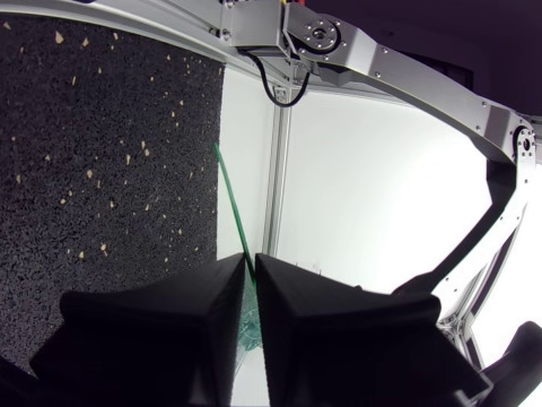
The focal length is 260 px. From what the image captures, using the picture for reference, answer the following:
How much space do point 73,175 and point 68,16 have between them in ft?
0.332

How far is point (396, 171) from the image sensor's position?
25.62 inches

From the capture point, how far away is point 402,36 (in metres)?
2.044

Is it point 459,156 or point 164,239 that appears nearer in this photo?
point 164,239

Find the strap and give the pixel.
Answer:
(237, 217)

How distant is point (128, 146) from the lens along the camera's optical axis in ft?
0.557

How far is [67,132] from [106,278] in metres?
0.115

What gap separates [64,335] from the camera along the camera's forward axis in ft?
0.098

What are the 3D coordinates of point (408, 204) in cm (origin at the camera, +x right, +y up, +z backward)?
(39.9, -0.6, -67.1)

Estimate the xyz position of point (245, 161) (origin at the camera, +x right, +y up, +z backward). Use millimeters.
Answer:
(-48, 80, -481)

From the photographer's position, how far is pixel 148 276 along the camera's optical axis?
0.222 metres

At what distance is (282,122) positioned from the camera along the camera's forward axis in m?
0.647

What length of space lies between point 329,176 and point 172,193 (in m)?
0.531

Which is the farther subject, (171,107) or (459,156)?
(459,156)

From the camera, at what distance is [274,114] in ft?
2.085

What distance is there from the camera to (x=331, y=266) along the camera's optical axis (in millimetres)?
785

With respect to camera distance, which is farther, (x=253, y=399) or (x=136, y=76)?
(x=253, y=399)

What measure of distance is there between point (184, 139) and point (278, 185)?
18.56 inches
